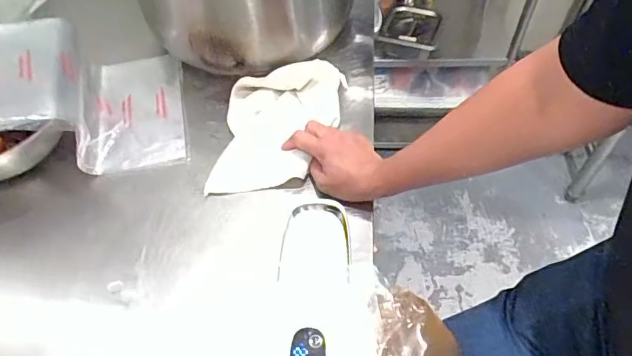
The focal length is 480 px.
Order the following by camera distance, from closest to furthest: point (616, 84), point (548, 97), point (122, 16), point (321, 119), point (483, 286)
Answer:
point (616, 84)
point (548, 97)
point (321, 119)
point (122, 16)
point (483, 286)

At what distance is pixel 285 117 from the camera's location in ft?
2.111

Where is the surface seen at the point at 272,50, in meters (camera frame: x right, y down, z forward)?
(-0.061, -0.178, 0.672)

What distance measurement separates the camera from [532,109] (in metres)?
0.378

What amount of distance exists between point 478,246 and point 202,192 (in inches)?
39.92

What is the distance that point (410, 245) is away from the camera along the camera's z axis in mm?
1393

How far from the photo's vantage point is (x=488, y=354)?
46.2 cm

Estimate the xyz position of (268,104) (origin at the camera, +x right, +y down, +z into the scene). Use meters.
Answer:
(-0.065, -0.101, 0.659)

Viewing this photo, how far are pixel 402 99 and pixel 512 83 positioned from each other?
3.146ft

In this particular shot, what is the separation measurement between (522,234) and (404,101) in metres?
0.520

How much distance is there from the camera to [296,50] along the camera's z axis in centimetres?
69.2

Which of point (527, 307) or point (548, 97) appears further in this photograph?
point (527, 307)

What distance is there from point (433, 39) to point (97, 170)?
98.0 centimetres

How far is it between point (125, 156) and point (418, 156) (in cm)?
37.3

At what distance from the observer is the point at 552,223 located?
140.8 cm

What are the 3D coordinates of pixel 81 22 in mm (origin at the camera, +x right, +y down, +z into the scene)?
(-346, -230, 707)

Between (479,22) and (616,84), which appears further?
(479,22)

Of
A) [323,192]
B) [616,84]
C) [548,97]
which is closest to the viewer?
[616,84]

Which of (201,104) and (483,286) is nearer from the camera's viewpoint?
(201,104)

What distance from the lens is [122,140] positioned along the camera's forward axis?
615 mm

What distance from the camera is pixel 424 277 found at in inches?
51.98

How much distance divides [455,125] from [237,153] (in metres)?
0.288

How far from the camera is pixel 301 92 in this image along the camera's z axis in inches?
26.02
